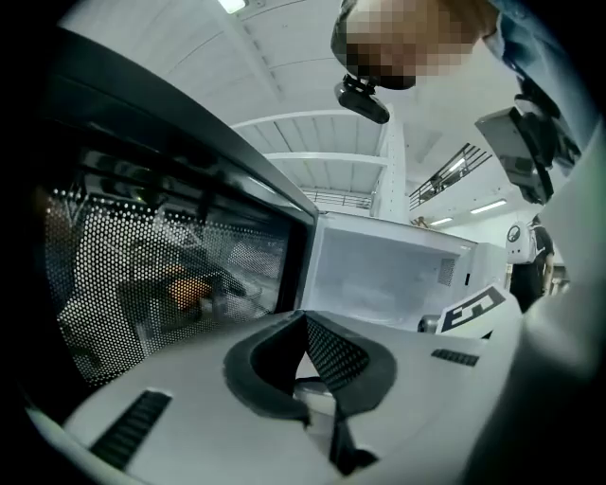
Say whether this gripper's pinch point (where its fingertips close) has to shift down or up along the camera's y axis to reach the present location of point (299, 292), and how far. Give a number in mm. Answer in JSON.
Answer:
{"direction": "down", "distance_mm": 29}

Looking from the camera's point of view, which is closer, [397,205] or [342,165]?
[397,205]

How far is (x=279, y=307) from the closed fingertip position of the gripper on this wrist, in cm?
11.4

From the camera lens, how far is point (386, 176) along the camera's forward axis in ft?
2.453

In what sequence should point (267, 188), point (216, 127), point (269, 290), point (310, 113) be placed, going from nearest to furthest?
1. point (216, 127)
2. point (267, 188)
3. point (269, 290)
4. point (310, 113)

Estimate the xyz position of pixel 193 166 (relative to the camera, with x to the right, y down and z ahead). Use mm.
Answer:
(-63, -44, 65)

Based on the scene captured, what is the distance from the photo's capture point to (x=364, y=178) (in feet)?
3.367

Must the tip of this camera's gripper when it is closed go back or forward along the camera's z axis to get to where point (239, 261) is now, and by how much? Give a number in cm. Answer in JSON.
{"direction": "forward", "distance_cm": 2.3}

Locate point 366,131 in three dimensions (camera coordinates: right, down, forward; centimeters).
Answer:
(52.8, -92.0, 94.6)

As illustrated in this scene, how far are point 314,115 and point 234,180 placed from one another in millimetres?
1228

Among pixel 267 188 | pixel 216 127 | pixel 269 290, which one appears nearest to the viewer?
pixel 216 127

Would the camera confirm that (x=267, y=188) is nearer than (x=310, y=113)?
Yes

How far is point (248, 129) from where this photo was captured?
114.5 centimetres

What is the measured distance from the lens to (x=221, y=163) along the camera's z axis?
77mm

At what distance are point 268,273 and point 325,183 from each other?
1.290m

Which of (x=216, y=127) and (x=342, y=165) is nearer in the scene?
(x=216, y=127)

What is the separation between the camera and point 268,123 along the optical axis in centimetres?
105.5

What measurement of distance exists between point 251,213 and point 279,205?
3.0cm

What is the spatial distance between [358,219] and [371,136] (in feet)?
4.101

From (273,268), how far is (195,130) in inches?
6.28

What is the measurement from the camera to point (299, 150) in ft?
4.679

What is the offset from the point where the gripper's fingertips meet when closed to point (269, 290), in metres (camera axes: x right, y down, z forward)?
(-0.053, 0.010, 0.072)

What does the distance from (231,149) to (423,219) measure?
6.125 m

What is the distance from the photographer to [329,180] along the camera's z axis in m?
1.208

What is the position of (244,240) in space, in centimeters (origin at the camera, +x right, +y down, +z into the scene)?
(-5.6, -0.2, 13.2)

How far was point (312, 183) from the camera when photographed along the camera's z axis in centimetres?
133.5

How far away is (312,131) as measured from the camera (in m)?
1.095
